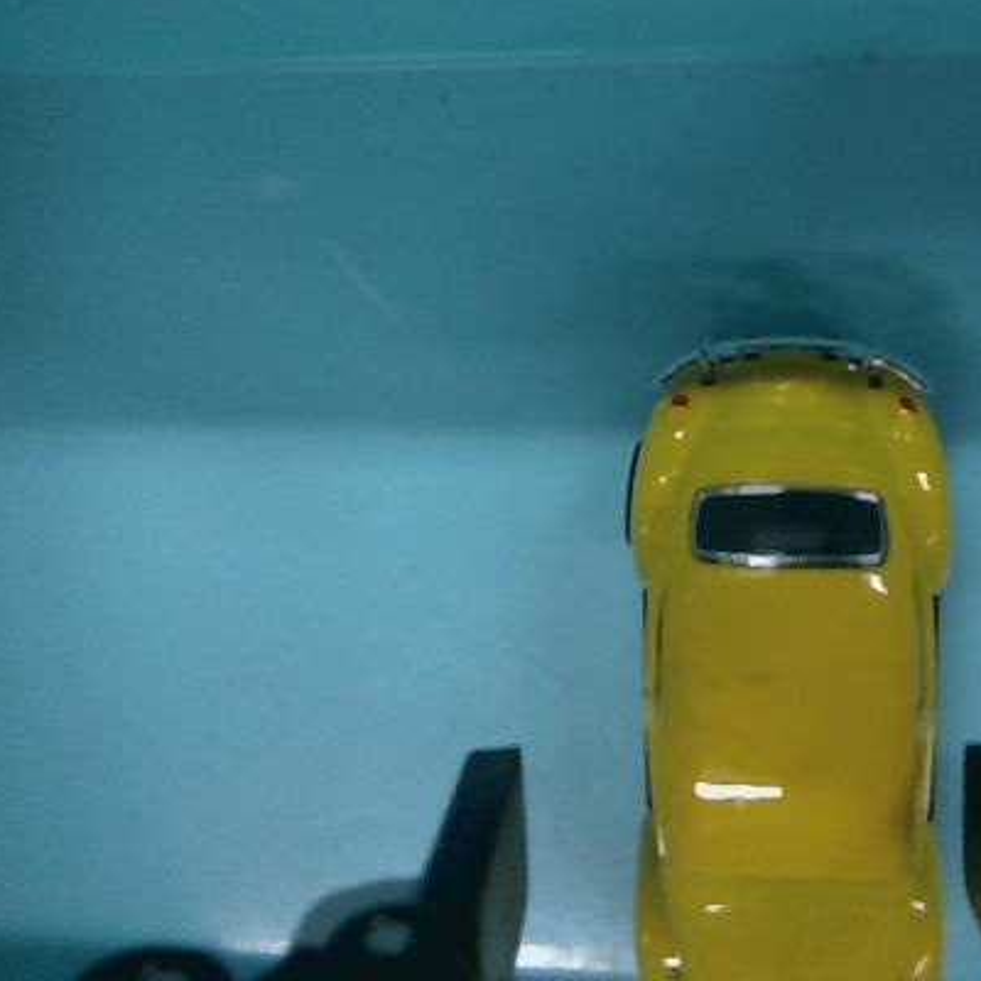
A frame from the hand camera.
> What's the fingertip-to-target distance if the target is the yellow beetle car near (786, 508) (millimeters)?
43 mm
